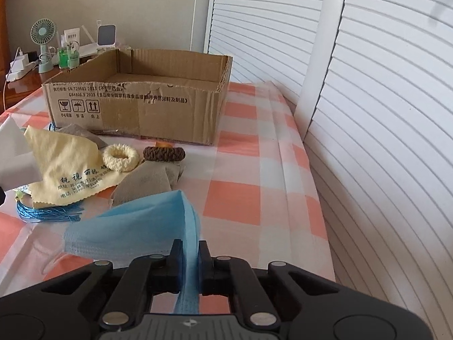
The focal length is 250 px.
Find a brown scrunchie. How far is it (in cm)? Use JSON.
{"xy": [165, 154], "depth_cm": 27.1}
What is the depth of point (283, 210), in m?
0.25
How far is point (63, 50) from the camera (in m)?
0.71
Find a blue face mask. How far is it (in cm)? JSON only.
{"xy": [145, 226], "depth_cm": 15.3}
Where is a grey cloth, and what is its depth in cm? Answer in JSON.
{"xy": [145, 183], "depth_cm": 24.1}
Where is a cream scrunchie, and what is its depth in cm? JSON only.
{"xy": [121, 158], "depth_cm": 29.4}
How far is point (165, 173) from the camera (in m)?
0.25
